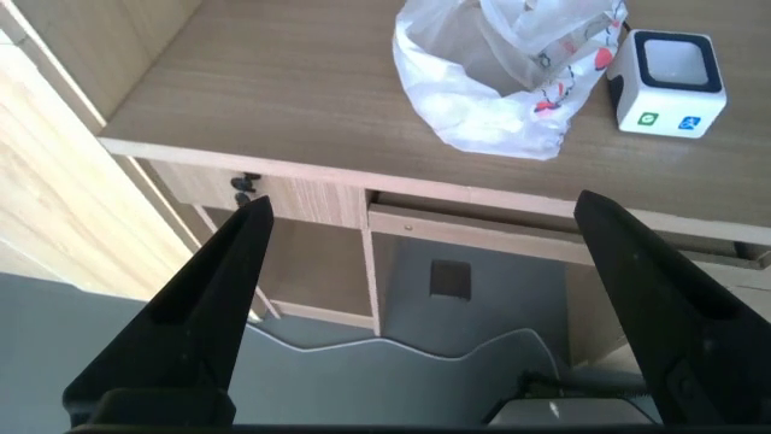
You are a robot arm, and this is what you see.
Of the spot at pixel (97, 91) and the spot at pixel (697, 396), the spot at pixel (97, 91) is lower.
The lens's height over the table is 33.8cm.
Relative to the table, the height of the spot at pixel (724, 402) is 25.8cm.
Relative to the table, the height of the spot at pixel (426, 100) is 3.7cm.
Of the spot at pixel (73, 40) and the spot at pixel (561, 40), the spot at pixel (561, 40) is lower.
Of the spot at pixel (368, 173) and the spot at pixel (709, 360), the spot at pixel (709, 360) is higher.
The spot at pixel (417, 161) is 0.0cm above the table.
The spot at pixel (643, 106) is 3.9cm above the table.
